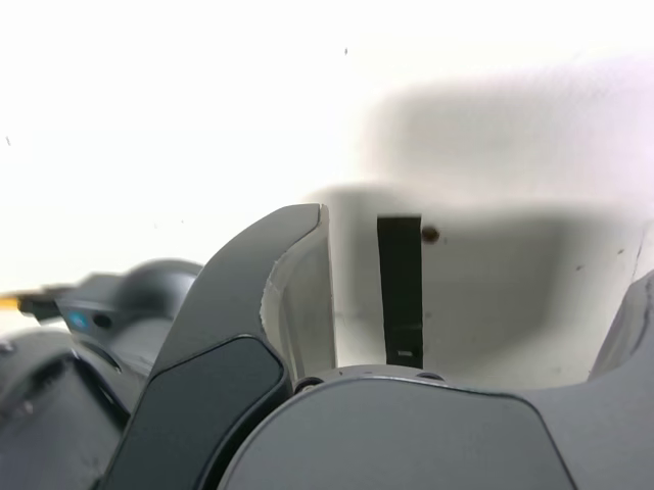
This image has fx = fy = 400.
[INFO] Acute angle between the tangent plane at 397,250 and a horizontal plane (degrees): 0
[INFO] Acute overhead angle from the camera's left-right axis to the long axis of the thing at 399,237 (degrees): 83
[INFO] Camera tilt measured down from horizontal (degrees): 61
